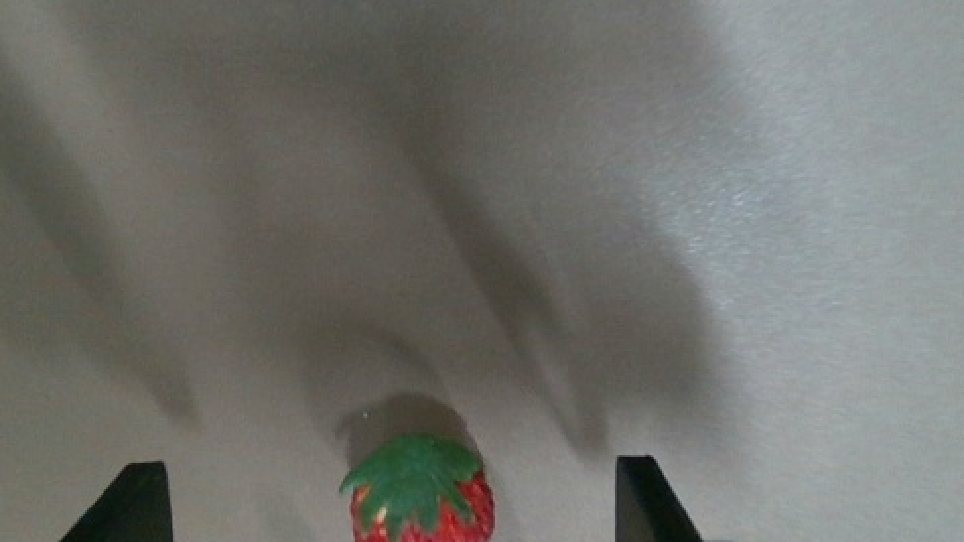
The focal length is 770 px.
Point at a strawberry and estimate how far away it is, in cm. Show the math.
Location: (422, 507)
Edges: (353, 530), (491, 497)
Size in pixels = √((491 - 353)² + (530 - 497)²) = 142 px
Actual size ≈ 2.8 cm
Depth = focal length × actual size / size in pixels = 770 × 2.8 / 142 = 15.2 cm
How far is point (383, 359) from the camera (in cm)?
16.3
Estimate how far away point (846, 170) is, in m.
0.141
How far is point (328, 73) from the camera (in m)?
0.151
